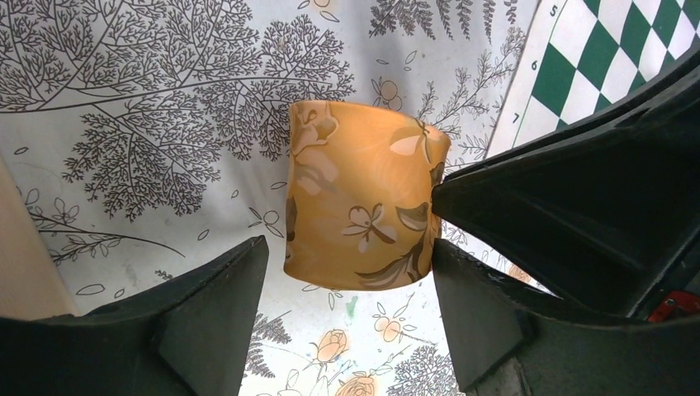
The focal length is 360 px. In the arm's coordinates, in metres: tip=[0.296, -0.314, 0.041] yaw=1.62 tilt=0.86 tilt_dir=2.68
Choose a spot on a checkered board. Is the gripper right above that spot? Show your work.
Checkered board: at (603, 43)
Going straight down, the gripper lands at: (346, 246)
Error right in the image ≈ 0.227 m
Error up in the image ≈ 0.119 m
Image right, in the arm's axes = (cos(yaw), sin(yaw)) = (cos(1.62), sin(1.62)) = (-0.049, 0.999)
Image up, in the arm's axes = (-sin(yaw), cos(yaw)) = (-0.999, -0.049)
Move = error right * image right + error up * image up = 0.227 * (-0.049, 0.999) + 0.119 * (-0.999, -0.049) = (-0.130, 0.221) m
Goal = tip + move = (0.296, -0.314) + (-0.130, 0.221) = (0.166, -0.093) m
Length of the move = sqrt((-0.130)^2 + 0.221^2) = 0.256 m
Lined up (within 0.02 m)? 0.256 >= 0.02, so no
